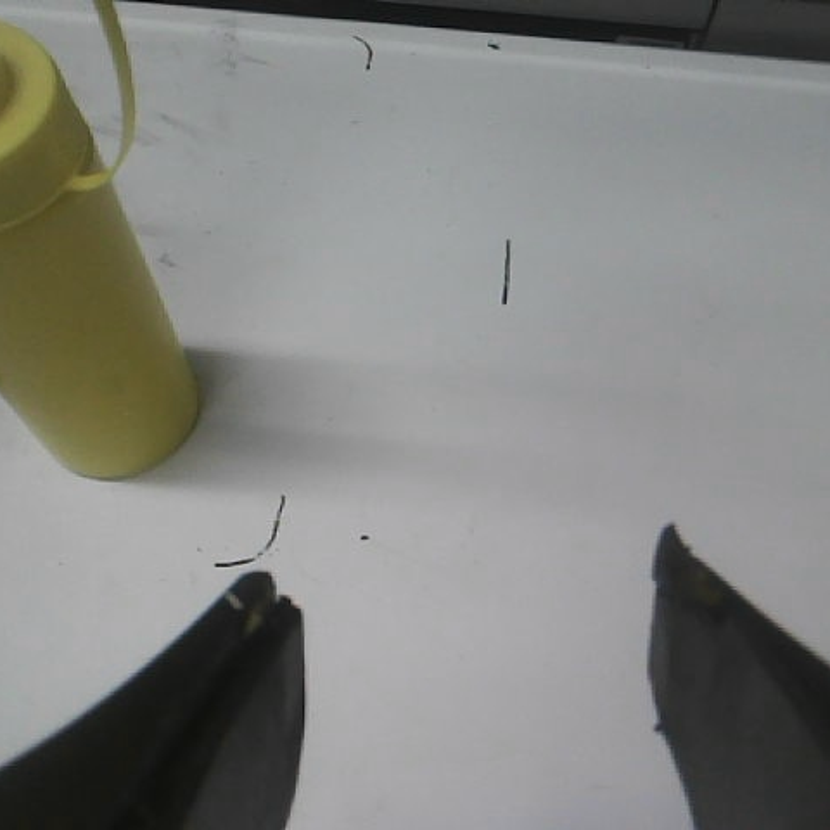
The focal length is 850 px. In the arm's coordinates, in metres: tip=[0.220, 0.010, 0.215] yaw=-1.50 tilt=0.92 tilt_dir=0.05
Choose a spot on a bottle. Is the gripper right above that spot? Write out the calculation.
Bottle: pixel (28, 267)
Spot straight below the gripper: (460, 811)
Gap right in the image ≈ -0.114 m
Gap up in the image ≈ 0.115 m
Image right, in the arm's axes = (cos(yaw), sin(yaw)) = (cos(-1.50), sin(-1.50)) = (0.071, -0.997)
Image up, in the arm's axes = (-sin(yaw), cos(yaw)) = (0.997, 0.071)
Move = gap right × image right + gap up × image up = -0.114 × (0.071, -0.997) + 0.115 × (0.997, 0.071) = (0.107, 0.122) m
Goal = tip + move = (0.220, 0.010) + (0.107, 0.122) = (0.327, 0.132) m
Distance to move = √(0.107² + 0.122²) = 0.162 m
Lined up (within 0.02 m)? 0.162 ≥ 0.02, so no
